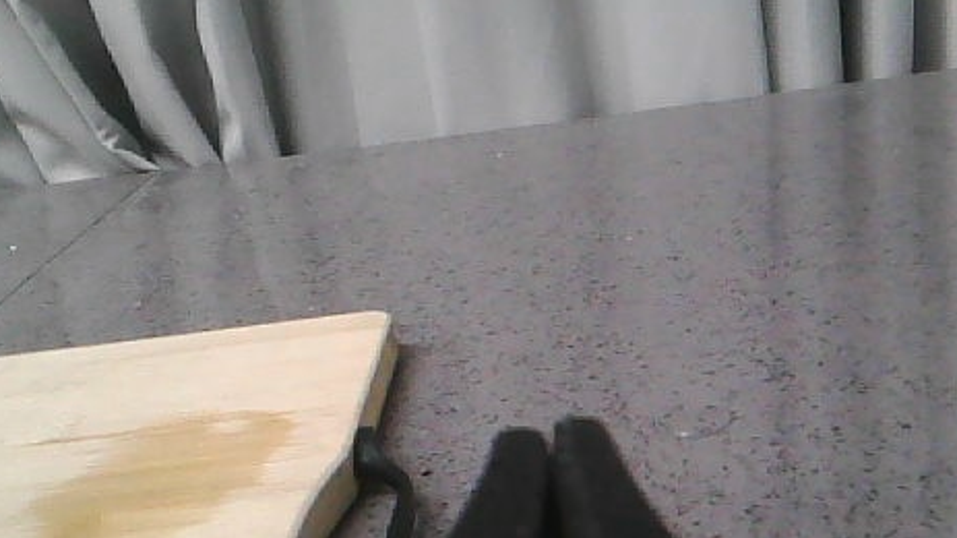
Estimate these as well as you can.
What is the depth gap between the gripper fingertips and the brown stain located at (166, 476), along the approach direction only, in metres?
0.162 metres.

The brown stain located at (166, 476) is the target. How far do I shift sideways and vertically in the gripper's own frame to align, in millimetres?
The alignment correction needed for the brown stain located at (166, 476) in the gripper frame is 115 millimetres left and 107 millimetres down.

